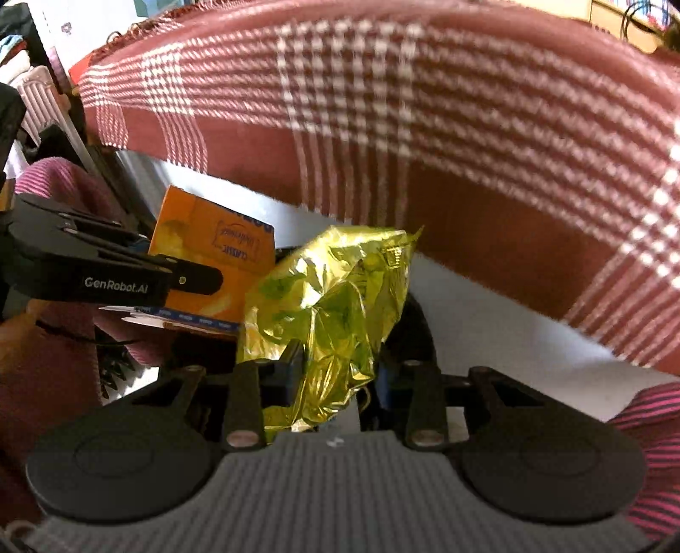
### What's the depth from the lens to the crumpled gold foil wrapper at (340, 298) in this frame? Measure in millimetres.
136 millimetres

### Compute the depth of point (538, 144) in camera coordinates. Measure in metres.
0.107 metres

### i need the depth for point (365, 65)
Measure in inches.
5.2 inches

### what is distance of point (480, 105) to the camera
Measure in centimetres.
11.3 centimetres

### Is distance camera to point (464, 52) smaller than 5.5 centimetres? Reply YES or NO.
NO

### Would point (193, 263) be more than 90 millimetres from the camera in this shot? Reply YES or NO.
YES

